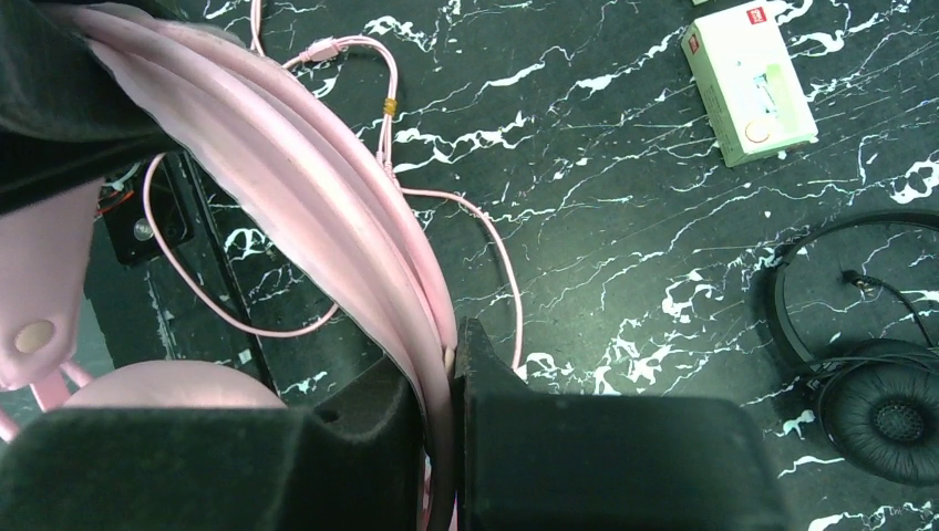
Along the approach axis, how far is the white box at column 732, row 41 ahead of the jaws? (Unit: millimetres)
The axial distance from the jaws to the white box at column 732, row 41 is 270 mm.

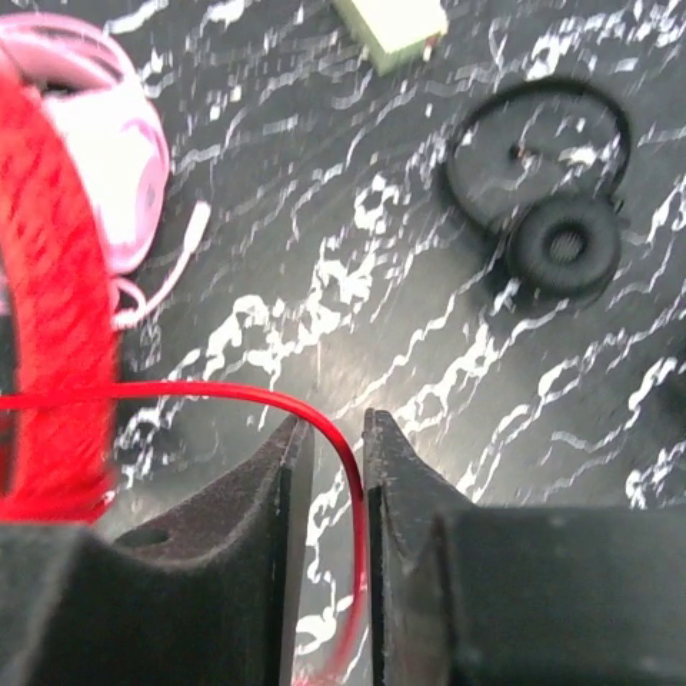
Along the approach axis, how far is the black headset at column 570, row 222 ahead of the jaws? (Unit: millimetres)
The axial distance from the jaws to the black headset at column 570, row 222 is 243 mm.

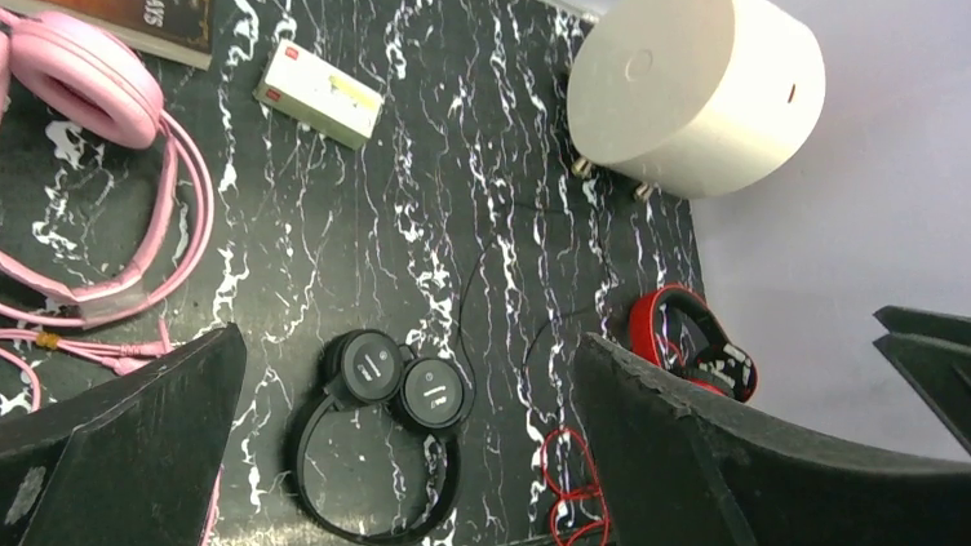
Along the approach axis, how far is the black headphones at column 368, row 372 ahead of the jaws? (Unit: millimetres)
The axial distance from the jaws to the black headphones at column 368, row 372 is 159 mm.

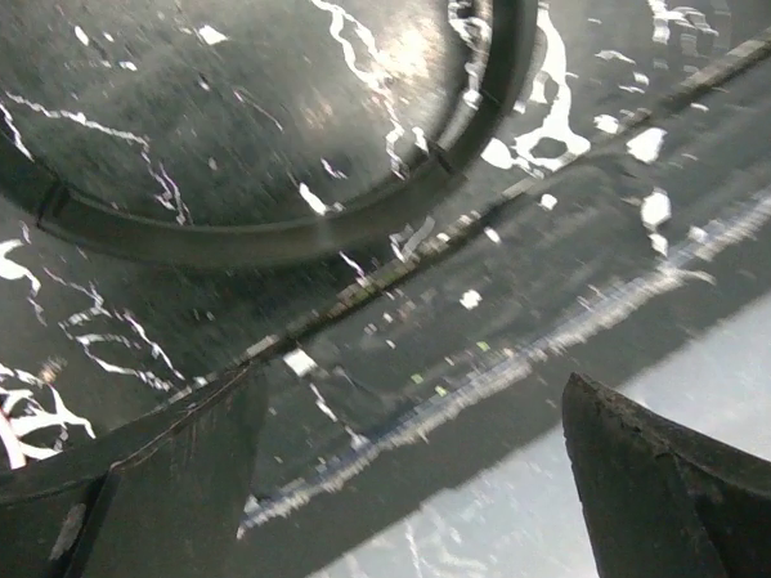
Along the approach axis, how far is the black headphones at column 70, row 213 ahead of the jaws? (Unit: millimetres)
The axial distance from the jaws to the black headphones at column 70, row 213 is 51 mm.

